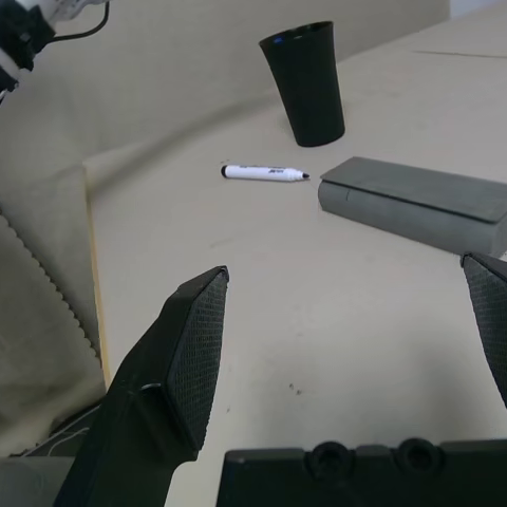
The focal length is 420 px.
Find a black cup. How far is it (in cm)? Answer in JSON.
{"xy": [299, 53], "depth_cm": 37.4}
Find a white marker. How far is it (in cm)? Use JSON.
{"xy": [230, 171], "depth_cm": 41.2}
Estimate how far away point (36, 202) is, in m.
0.842
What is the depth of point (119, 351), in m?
0.250
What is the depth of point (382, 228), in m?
0.285
